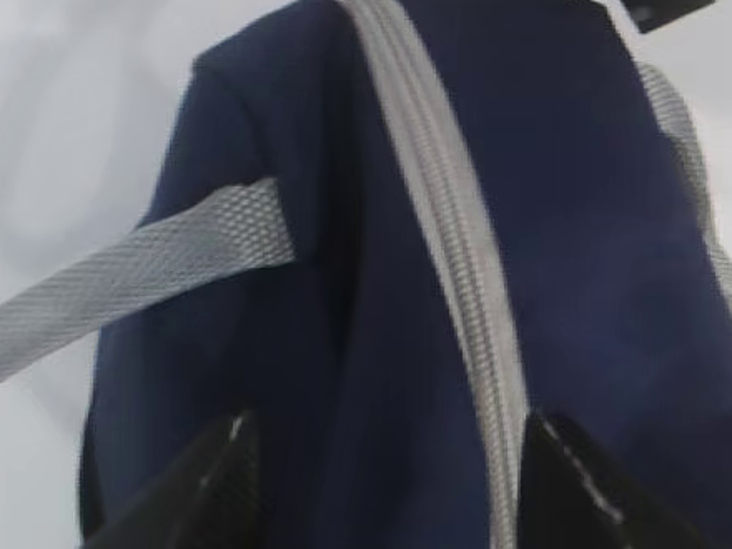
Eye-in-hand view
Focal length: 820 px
1. Need to know if the spot at pixel (573,479) is further from the camera than the spot at pixel (93,212). Answer yes or no.
No.
2. How distant is the spot at pixel (35,152) from the spot at pixel (671,325)?
Approx. 316 millimetres.
3. Quick sanity check: the spot at pixel (340,218) more than 93 millimetres out from the camera? Answer yes or no.
Yes.
4. distance camera the spot at pixel (34,416)
Approx. 356 millimetres.
